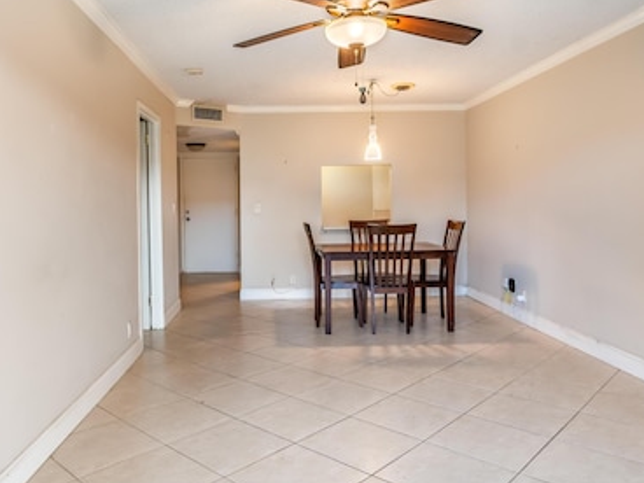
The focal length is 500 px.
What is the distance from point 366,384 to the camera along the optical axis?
334 centimetres

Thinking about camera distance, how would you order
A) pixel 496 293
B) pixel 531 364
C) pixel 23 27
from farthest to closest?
pixel 496 293 → pixel 531 364 → pixel 23 27

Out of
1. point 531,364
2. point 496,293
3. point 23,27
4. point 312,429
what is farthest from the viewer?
point 496,293

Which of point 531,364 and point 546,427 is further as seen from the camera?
point 531,364

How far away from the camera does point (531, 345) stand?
4239 millimetres

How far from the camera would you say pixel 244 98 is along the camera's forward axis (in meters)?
5.42

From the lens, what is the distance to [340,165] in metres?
6.13

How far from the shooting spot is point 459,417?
9.38ft

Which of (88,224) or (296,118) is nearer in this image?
(88,224)

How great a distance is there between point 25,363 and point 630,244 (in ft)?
11.9

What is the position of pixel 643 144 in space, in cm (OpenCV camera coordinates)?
(201, -63, 336)

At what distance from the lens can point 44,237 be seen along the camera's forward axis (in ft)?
7.29

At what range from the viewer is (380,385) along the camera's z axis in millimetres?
3313

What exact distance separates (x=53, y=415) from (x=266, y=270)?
3863 mm

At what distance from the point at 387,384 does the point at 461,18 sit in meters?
2.38

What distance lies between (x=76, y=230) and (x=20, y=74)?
920 mm

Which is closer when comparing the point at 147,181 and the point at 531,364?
the point at 531,364

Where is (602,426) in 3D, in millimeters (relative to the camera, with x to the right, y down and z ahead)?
(1431, 945, 2795)

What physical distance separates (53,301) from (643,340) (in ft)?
11.6

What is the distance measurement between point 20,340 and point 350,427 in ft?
5.45

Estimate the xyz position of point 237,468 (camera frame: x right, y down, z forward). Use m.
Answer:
(-0.39, 1.01, 2.26)

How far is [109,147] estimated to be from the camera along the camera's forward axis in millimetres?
3133

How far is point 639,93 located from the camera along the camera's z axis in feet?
11.1
